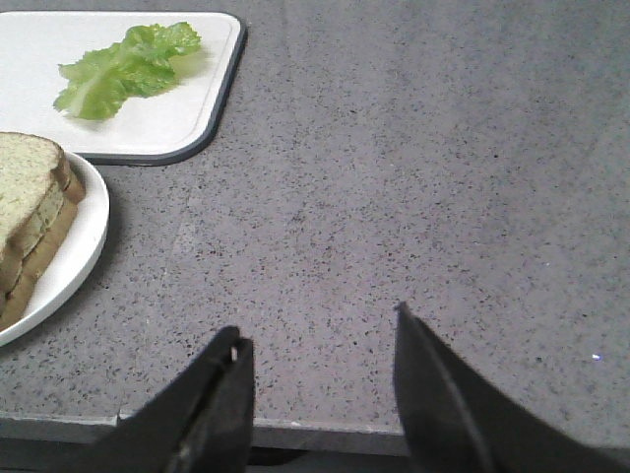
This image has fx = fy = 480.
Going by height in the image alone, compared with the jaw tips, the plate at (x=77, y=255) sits higher.
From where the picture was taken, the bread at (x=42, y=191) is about 12.5 inches away.
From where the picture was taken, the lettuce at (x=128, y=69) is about 17.6 inches away.
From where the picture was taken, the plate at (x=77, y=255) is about 12.7 inches away.
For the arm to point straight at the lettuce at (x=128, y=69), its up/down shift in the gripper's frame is 1.9 inches up.
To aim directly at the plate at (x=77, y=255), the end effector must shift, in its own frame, down.
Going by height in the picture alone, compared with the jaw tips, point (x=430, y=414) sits lower.
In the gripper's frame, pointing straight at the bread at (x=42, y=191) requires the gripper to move down.
